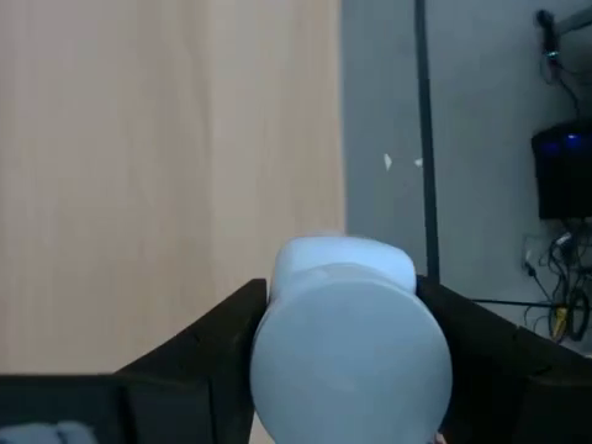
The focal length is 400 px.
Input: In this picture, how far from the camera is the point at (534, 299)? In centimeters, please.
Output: Approximately 200.1cm
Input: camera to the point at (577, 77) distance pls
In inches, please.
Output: Approximately 90.0in
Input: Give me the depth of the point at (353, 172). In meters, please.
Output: Approximately 1.489m
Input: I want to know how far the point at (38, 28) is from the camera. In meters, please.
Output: Approximately 0.182m
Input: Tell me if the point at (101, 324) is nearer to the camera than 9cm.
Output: No
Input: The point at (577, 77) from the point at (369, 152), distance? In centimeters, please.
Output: Approximately 164.3cm
